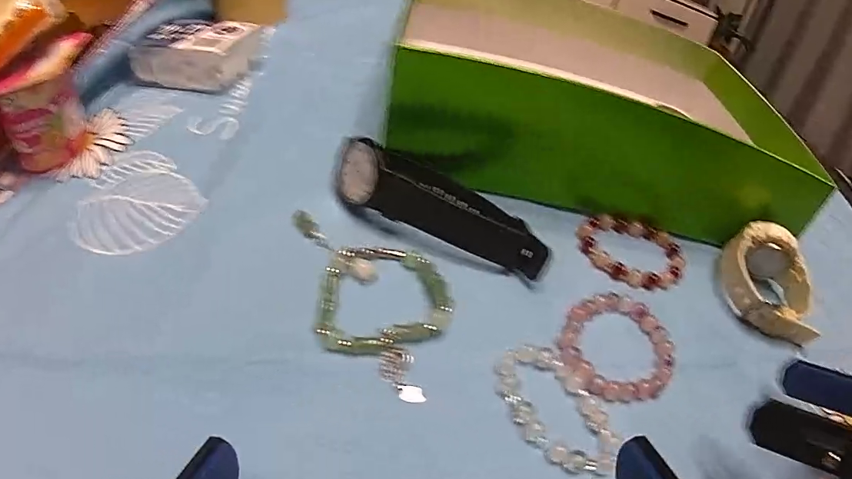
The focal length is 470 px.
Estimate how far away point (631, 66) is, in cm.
35.5
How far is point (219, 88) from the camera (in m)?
0.269
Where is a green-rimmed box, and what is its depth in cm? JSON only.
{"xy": [525, 91], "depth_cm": 19.2}
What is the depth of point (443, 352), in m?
0.180
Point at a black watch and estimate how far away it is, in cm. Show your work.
Location: (380, 181)
Endpoints: (338, 163), (545, 262)
Apparent size = √((545 - 338)² + (262 - 163)²) = 229 px
True size ≈ 10.6 cm
Depth = focal length × true size / apparent size = 470 × 10.6 / 229 = 21.8 cm
